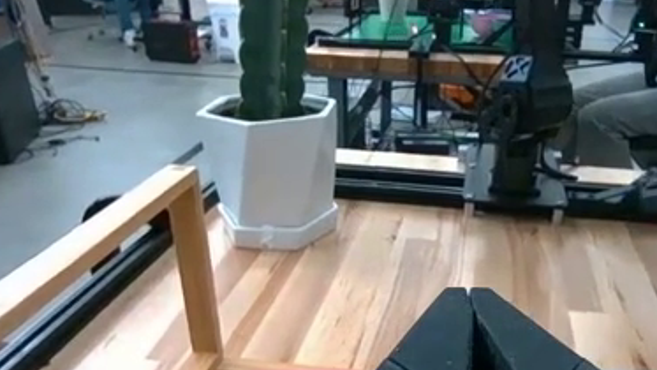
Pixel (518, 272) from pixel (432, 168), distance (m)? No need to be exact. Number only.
0.25
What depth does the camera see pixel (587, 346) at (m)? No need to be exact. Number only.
0.44
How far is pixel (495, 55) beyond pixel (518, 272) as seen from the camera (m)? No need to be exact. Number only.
0.92
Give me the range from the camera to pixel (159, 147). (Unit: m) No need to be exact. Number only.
3.27
